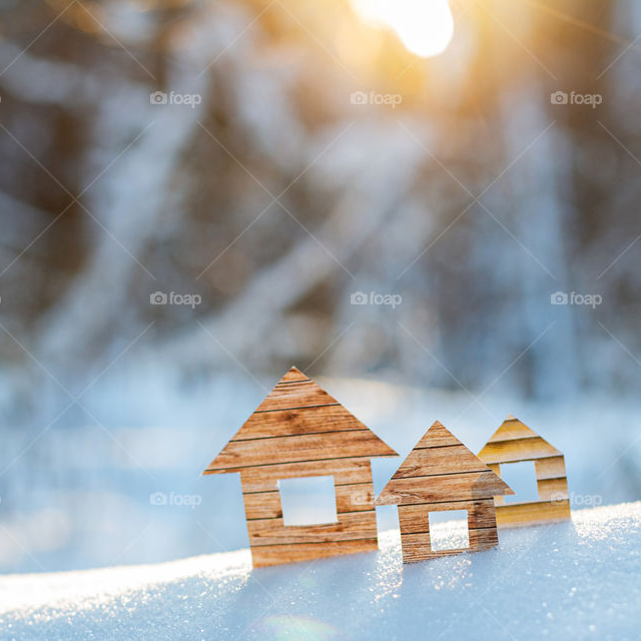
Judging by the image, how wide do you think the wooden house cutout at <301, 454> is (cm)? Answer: 9 cm.
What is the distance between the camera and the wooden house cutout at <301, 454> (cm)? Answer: 35 cm.
